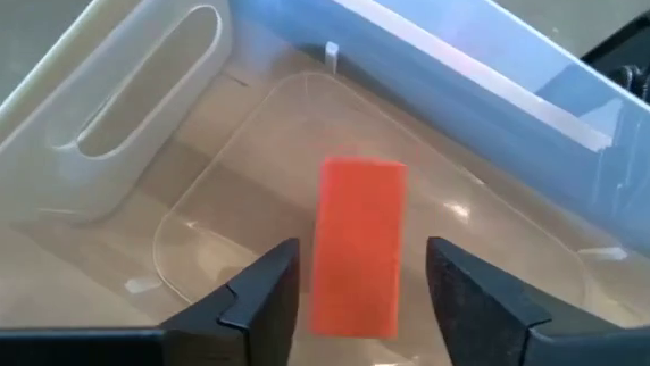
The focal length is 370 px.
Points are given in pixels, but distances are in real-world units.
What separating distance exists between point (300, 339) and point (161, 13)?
125 mm

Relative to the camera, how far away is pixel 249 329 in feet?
0.196

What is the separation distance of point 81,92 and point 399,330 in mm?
137

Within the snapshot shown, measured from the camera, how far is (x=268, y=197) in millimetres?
162

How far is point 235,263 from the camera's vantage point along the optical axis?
157 mm

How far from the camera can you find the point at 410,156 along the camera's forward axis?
0.167 meters

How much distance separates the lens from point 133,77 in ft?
0.344

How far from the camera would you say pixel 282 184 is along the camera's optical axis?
0.537 ft

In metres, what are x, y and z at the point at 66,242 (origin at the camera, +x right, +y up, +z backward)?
(-0.110, -0.025, -0.158)

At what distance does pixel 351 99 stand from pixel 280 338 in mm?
119

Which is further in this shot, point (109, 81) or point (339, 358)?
point (339, 358)

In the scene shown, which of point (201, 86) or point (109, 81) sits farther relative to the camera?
point (201, 86)

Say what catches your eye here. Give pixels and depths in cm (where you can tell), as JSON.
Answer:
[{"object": "clear bin", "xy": [132, 143]}, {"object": "red block", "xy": [357, 258], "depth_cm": 10.7}]

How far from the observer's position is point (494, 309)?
0.068 m

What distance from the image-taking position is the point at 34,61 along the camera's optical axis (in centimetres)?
17.4

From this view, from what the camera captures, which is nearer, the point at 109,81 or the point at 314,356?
the point at 109,81

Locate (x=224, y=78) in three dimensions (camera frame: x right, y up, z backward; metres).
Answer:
(-0.046, 0.048, -0.172)

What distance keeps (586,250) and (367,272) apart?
11.5 cm
